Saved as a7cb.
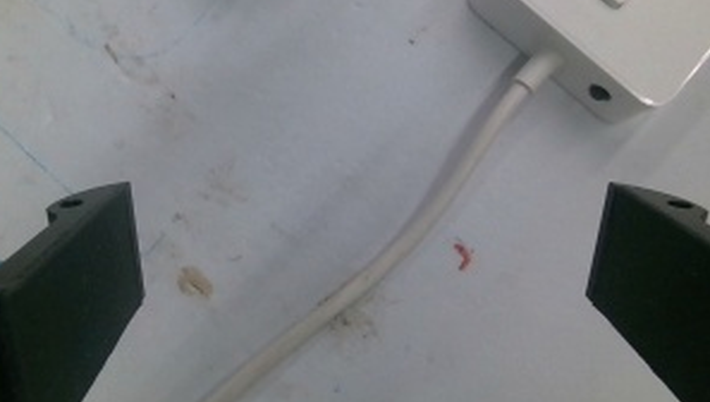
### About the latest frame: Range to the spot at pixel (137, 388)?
210 millimetres

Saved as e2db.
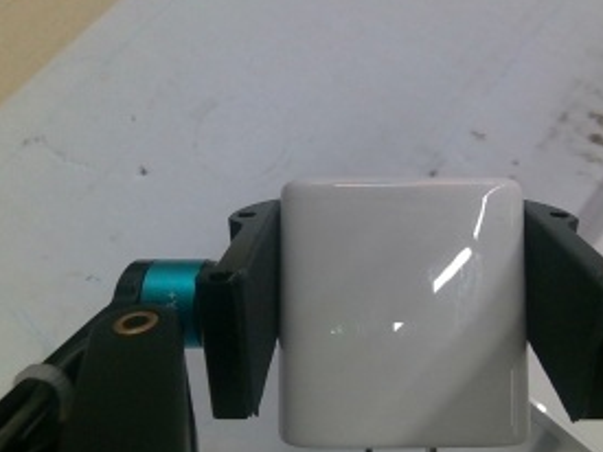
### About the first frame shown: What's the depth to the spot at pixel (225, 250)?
215 millimetres

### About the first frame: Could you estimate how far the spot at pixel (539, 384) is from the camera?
219 millimetres

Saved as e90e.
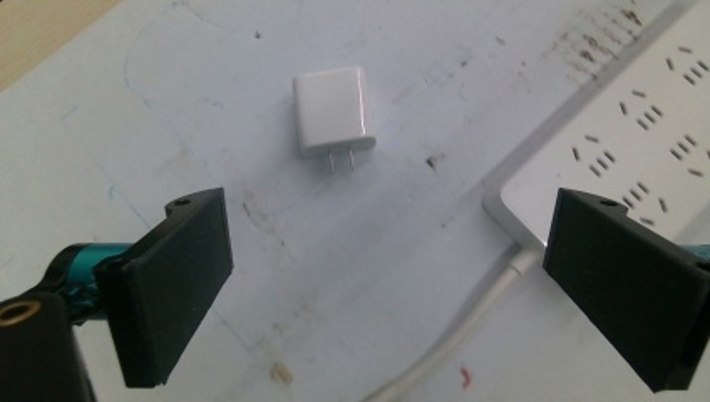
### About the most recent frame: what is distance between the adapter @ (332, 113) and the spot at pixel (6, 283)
241 millimetres

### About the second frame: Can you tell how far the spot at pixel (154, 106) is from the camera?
269 millimetres

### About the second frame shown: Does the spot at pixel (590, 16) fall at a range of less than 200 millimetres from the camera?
no

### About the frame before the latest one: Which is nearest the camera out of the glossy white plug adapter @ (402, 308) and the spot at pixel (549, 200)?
the glossy white plug adapter @ (402, 308)

